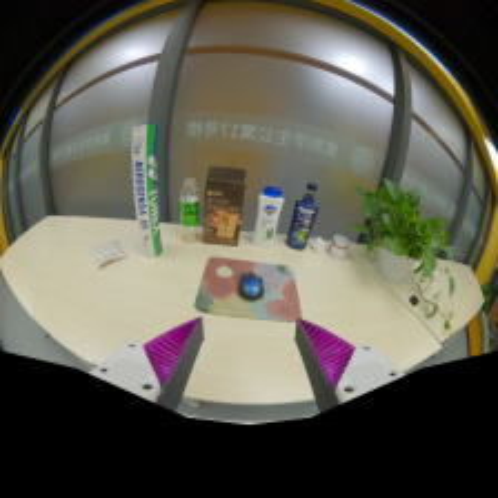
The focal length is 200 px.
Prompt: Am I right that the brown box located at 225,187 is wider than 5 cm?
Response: Yes.

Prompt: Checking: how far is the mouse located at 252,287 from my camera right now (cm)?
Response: Its depth is about 46.1 cm.

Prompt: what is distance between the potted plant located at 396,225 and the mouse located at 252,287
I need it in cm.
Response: ~51.0 cm

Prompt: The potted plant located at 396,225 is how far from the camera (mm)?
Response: Depth: 501 mm.

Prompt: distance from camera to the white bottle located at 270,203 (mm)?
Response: About 581 mm from the camera.

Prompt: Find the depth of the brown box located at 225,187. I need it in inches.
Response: 21.1 in.

